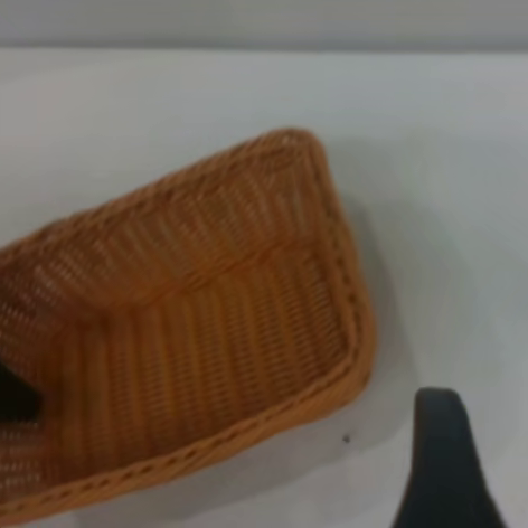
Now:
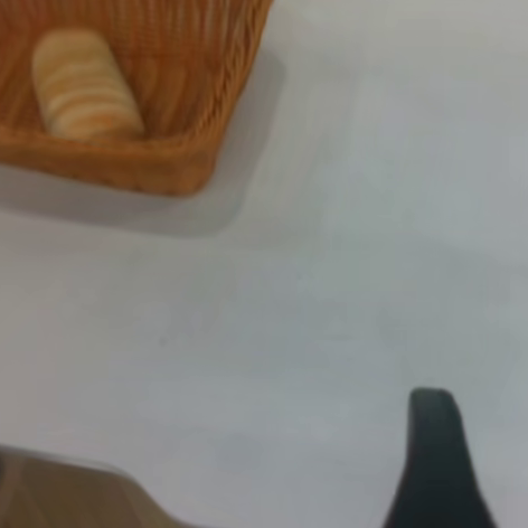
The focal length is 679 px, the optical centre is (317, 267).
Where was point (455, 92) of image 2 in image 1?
out of view
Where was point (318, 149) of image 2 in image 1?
out of view
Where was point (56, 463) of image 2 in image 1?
out of view
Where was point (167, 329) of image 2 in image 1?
out of view
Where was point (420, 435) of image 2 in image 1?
on the gripper
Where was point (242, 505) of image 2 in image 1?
out of view
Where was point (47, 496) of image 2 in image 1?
out of view
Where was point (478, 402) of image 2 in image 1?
out of view
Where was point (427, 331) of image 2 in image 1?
out of view
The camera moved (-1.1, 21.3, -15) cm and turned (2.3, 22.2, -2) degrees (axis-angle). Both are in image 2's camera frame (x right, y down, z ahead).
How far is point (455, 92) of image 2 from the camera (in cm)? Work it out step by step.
Match in image 1: out of view, so can't triangulate
Depth by eye ~ 59.4 cm
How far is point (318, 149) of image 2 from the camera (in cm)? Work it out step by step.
Match in image 1: out of view, so can't triangulate
Depth by eye ~ 55.8 cm
